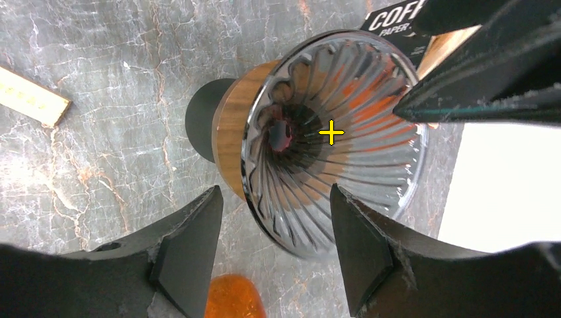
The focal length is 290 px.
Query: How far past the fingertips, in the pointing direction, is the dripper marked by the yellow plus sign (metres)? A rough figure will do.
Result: 0.05
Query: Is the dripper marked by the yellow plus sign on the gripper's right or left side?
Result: right
